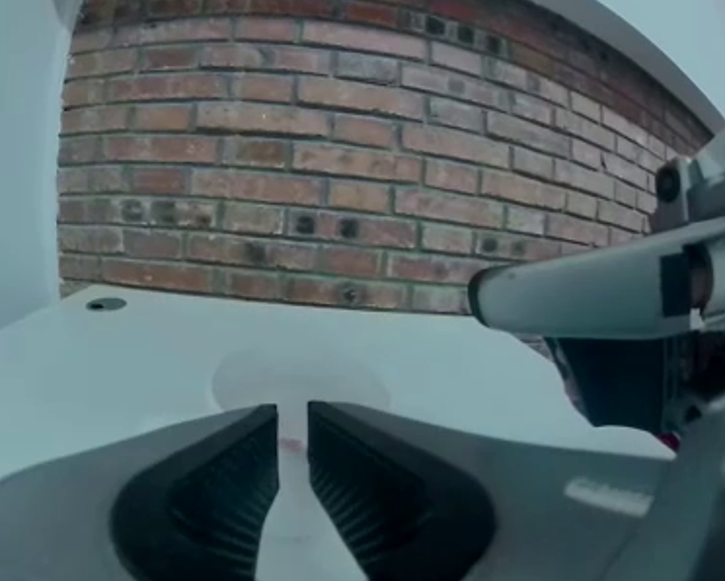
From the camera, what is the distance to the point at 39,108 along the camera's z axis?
0.26 metres

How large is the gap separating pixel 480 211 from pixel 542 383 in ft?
1.07

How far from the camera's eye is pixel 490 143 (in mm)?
537

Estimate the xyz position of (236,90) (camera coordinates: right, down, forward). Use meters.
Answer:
(-0.195, -0.341, 0.400)

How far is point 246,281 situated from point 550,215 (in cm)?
64.2

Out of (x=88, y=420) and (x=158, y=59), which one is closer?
(x=88, y=420)

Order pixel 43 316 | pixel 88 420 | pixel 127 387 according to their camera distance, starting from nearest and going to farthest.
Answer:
1. pixel 88 420
2. pixel 127 387
3. pixel 43 316

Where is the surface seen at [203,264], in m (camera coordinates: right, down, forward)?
(-0.274, -0.044, 0.460)

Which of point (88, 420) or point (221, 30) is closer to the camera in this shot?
point (88, 420)

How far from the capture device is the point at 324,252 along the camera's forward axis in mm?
511

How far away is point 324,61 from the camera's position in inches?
16.72

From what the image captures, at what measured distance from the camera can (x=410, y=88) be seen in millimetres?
474

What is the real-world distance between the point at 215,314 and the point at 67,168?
16.42 inches

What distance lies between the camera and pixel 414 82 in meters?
0.47

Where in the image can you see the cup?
(305, 377)

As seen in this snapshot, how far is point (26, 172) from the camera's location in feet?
0.88

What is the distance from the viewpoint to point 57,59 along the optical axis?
25.7 cm

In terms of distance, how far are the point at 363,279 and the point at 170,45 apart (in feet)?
1.83
